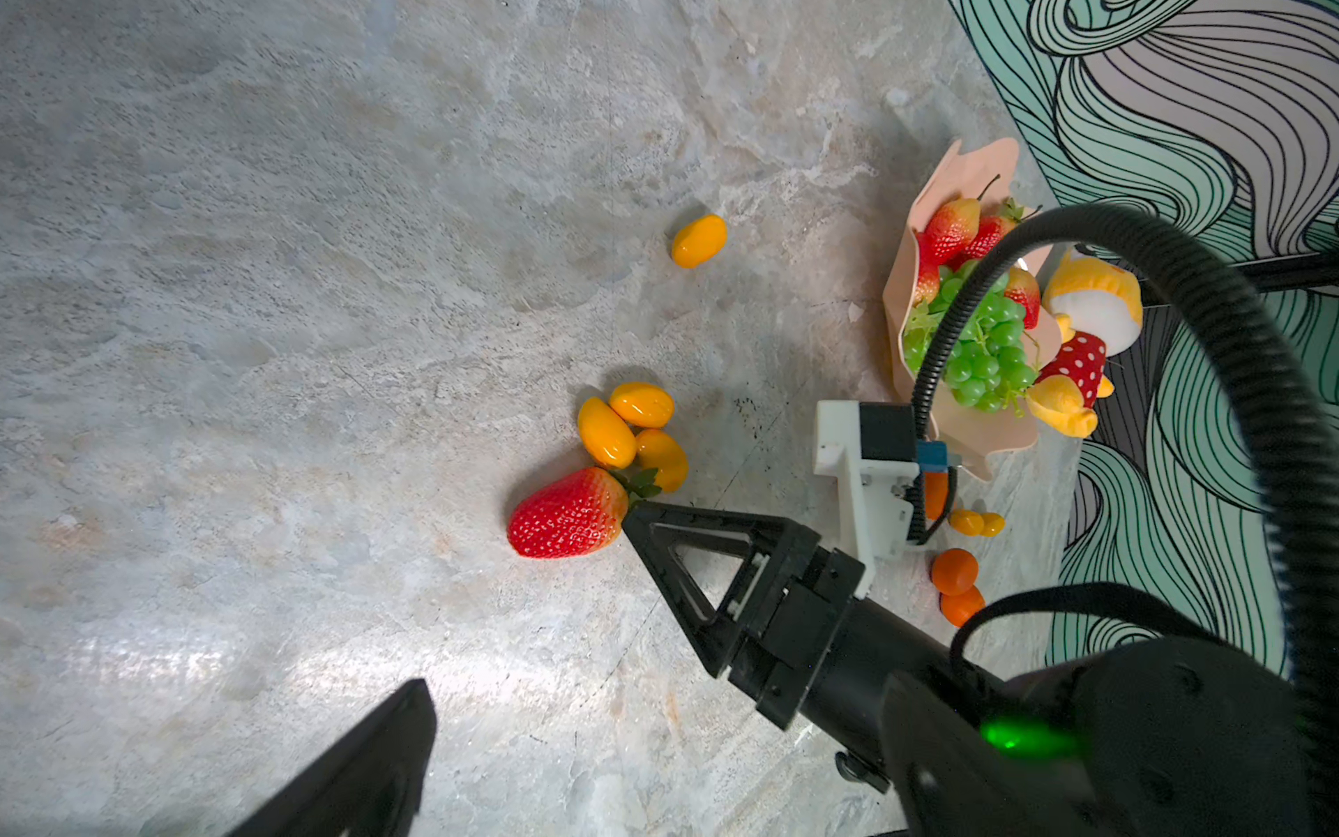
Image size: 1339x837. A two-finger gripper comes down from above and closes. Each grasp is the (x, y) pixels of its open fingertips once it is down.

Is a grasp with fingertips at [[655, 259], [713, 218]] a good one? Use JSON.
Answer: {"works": true}

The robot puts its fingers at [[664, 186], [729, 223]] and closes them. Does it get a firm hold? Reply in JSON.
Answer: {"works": false, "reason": "slips"}

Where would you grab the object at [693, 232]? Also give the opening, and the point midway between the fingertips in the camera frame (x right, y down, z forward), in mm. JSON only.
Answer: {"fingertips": [[672, 210], [704, 280]], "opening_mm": 42, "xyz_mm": [18, -103, 282]}

